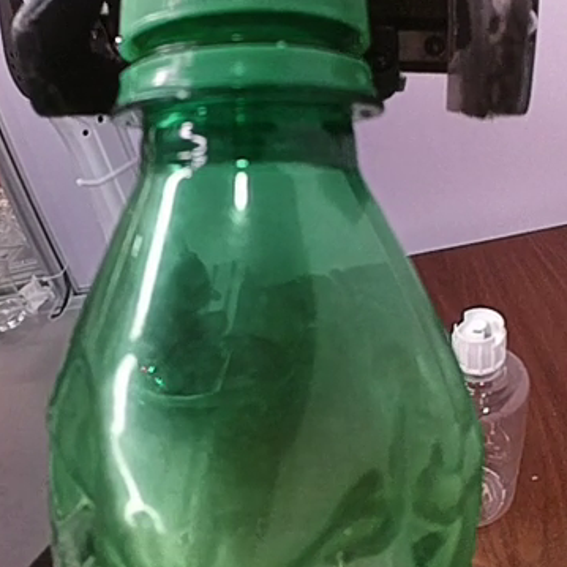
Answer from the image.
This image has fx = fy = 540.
> Would a small rightward shift of the gripper, as seen by the wrist camera, take it away from or toward the white cap near [479, 335]?
Toward
> If they were exactly equal in size, which would fill more of the frame: the white cap near [479, 335] or the green bottle near [266, 433]?
The green bottle
> Claim one: the green cap near [240, 2] sits left of the white cap near [479, 335]. Claim two: the green cap near [240, 2] sits right of the white cap near [479, 335]. Which claim is true, the first claim or the second claim?
The first claim
